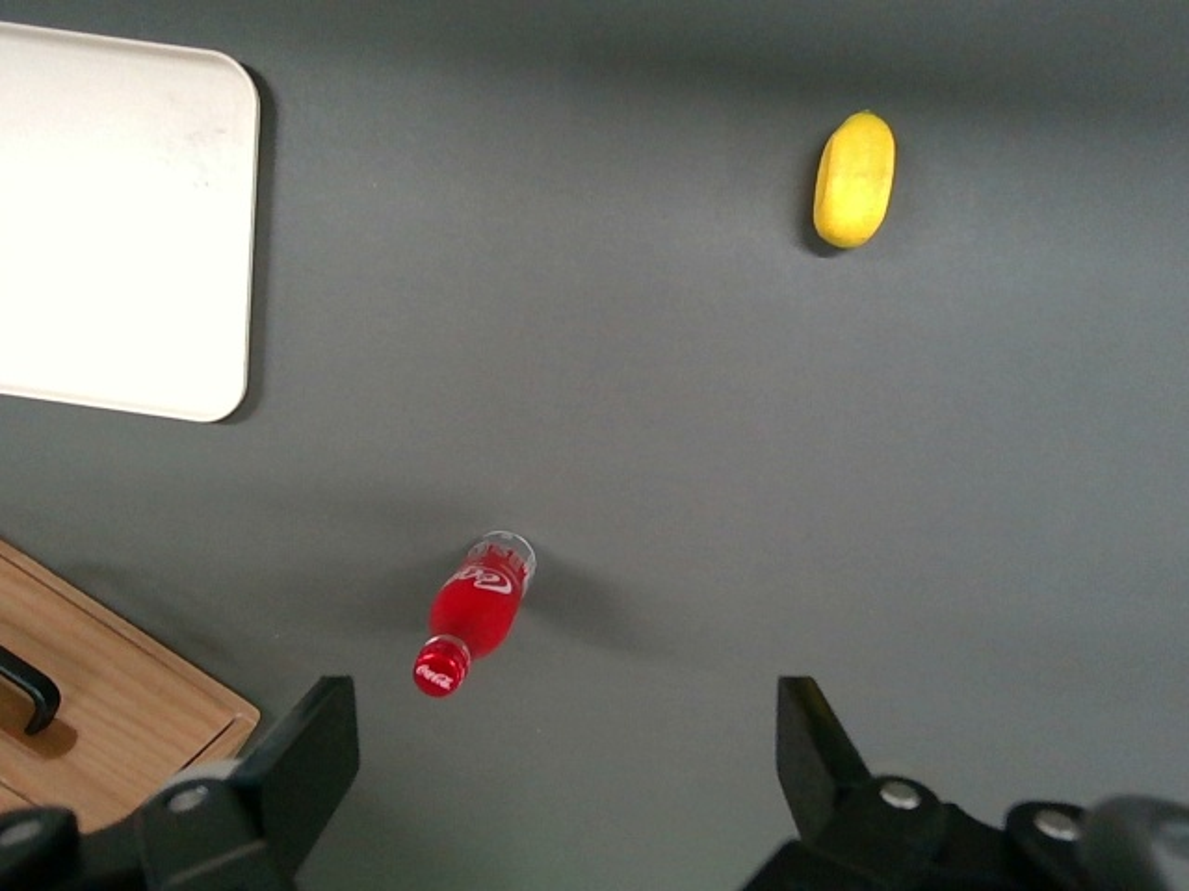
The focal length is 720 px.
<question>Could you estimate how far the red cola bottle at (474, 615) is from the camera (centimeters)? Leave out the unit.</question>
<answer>43.5</answer>
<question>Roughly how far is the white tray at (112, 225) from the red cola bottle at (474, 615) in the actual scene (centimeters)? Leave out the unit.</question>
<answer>41.3</answer>
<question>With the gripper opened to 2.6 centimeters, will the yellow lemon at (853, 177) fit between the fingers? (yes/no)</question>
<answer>No</answer>
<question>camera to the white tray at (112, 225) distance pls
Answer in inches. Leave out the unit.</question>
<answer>21.2</answer>
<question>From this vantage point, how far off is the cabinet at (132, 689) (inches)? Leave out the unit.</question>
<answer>21.2</answer>
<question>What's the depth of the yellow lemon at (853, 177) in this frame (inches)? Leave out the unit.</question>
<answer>18.5</answer>
